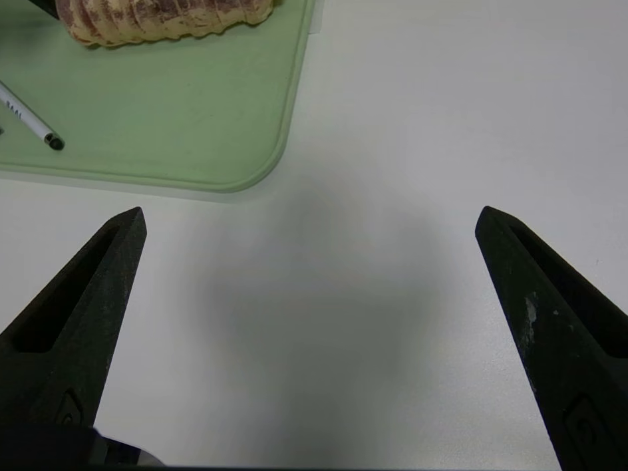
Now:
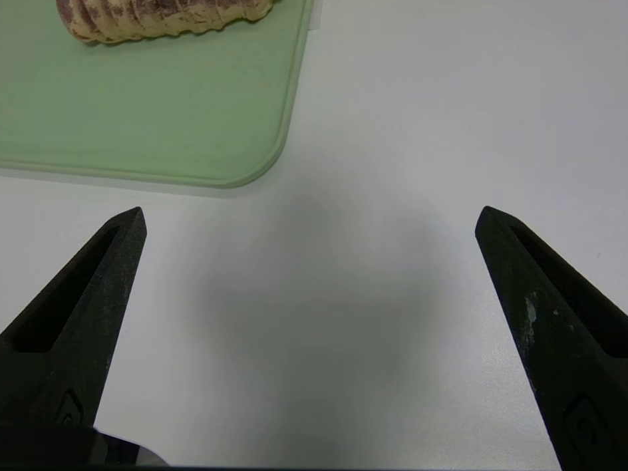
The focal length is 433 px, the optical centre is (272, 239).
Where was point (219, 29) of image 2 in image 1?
[220, 33]
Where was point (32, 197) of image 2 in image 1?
[33, 199]
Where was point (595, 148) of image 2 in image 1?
[594, 151]
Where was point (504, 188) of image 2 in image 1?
[503, 191]
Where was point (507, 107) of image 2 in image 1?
[506, 110]
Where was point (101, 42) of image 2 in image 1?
[101, 46]
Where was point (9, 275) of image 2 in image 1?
[11, 278]
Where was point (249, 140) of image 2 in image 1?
[249, 143]
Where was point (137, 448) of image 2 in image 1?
[138, 451]
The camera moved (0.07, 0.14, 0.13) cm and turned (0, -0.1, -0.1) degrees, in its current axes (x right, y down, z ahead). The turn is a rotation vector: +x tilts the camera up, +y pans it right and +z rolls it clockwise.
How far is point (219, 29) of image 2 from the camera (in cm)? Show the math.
In image 1: (220, 33)
Lens distortion: small
Without the rotation = (220, 33) rotated by (0, 0.1, 0.1) degrees = (221, 33)
Disparity in y = 33 - 29 = 4 px, too small to triangulate
Depth by eye ~ 27.5 cm
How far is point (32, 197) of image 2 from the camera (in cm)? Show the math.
In image 1: (33, 199)
Lens distortion: small
Without the rotation = (33, 199) rotated by (0, 0.1, 0.1) degrees = (34, 199)
Disparity in x = 34 - 32 = 2 px, too small to triangulate
Depth by eye ~ 28.6 cm
